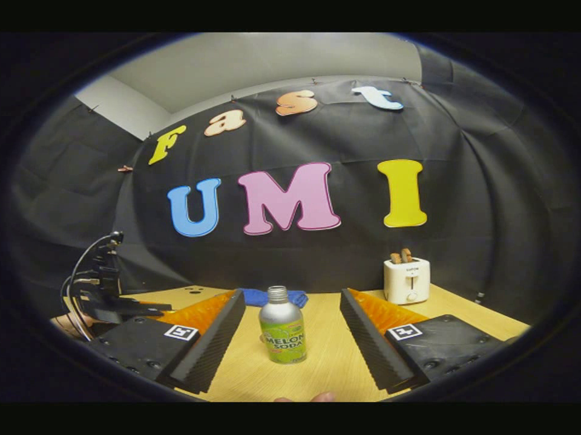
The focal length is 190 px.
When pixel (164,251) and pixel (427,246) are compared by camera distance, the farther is pixel (164,251).
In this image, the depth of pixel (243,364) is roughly 21.6 cm.
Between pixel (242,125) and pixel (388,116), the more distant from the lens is pixel (242,125).
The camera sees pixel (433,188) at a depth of 53.8 cm.
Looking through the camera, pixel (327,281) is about 63.3 cm away.
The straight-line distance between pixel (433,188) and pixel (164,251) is 126.7 cm.
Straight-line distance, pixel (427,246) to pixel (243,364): 72.6 cm.
